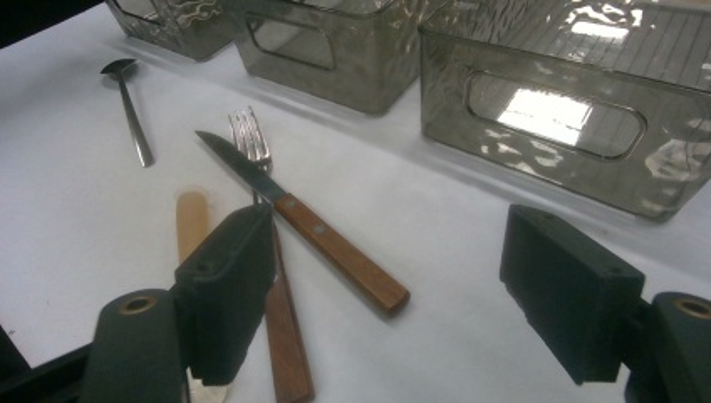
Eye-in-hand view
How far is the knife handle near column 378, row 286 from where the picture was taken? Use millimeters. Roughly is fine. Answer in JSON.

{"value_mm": 179}

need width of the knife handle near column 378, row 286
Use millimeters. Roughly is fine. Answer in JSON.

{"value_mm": 14}

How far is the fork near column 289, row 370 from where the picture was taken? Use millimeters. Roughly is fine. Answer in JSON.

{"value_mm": 159}

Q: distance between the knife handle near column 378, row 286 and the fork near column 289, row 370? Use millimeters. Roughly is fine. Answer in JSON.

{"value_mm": 55}

